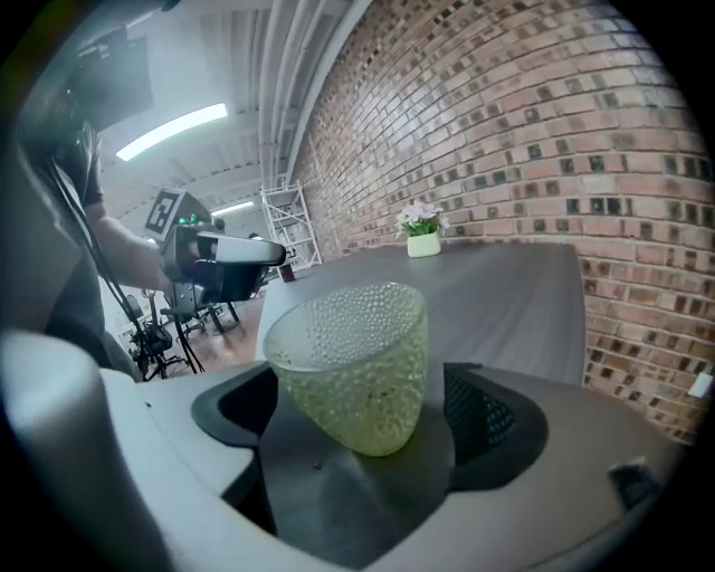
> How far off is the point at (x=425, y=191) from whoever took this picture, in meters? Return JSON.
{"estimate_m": 0.74}
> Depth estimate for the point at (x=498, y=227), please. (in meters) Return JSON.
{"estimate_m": 0.51}
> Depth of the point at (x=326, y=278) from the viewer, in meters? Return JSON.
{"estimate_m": 0.65}
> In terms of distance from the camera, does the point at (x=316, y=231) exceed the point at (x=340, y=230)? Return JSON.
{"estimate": true}
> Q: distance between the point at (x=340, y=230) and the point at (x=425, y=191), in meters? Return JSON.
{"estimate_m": 1.15}
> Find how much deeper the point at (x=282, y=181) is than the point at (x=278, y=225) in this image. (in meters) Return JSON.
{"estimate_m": 1.02}
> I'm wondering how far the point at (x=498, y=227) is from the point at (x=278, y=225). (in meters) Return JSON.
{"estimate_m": 2.78}
